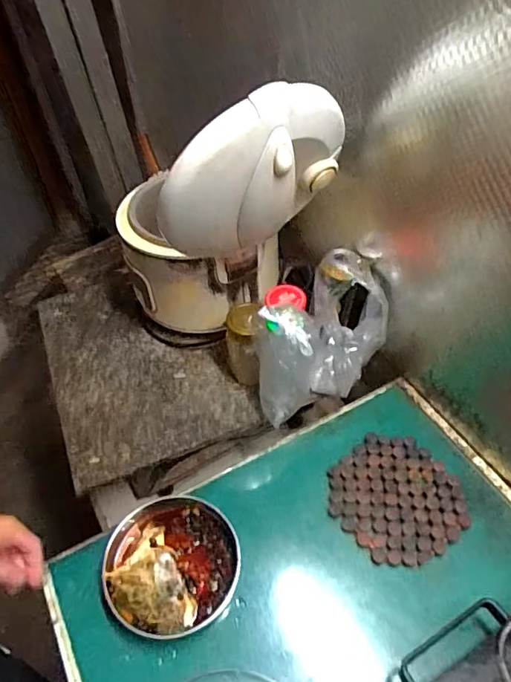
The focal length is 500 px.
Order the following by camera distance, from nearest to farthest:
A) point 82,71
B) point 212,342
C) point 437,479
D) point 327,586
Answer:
point 327,586 < point 437,479 < point 212,342 < point 82,71

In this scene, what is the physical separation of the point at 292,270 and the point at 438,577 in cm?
61.2

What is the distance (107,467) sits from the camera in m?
0.751

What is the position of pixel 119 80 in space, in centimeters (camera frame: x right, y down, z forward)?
(-37.2, -71.1, 137.5)

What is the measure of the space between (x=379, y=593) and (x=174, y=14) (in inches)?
41.23

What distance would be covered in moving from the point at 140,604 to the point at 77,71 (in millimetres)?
1464

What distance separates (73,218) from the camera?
2.029 metres

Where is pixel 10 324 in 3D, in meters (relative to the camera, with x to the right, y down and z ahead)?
(-0.983, -0.067, 2.017)

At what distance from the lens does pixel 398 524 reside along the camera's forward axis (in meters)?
0.655

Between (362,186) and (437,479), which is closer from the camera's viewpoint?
(437,479)

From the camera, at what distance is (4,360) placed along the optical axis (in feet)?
6.480

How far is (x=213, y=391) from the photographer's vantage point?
0.841 meters

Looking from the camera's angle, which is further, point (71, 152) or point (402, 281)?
point (71, 152)

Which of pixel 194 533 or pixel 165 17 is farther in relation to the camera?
pixel 165 17

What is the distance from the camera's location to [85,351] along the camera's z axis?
909 millimetres

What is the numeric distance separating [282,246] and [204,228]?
12.35 inches

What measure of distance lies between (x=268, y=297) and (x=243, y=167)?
10.44 inches

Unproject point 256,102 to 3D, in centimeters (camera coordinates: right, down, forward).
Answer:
(0.1, -24.5, 51.8)

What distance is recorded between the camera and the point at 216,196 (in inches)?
23.42

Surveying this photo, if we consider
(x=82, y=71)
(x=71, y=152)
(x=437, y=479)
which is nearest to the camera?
(x=437, y=479)

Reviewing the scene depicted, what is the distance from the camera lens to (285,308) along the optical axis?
0.703 meters

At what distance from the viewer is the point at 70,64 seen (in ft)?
4.789

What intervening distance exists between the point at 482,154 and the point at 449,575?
0.569 meters
